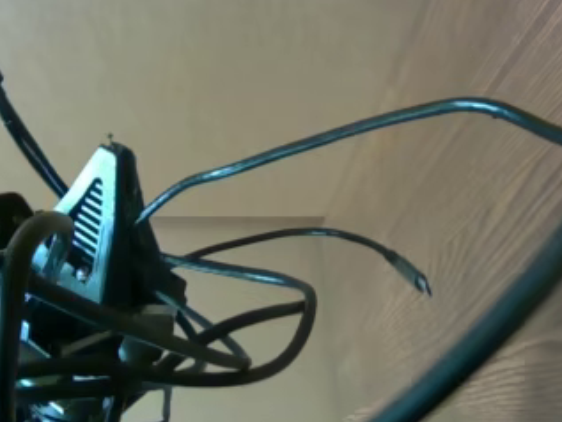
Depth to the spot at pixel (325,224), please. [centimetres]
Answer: 112.9
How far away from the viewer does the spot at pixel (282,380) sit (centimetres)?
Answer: 106.5
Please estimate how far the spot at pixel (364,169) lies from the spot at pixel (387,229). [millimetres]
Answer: 137
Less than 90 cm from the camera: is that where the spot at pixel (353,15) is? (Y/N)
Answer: Y
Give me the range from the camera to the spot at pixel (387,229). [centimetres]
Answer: 77.2
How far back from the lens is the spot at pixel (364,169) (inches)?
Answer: 34.6
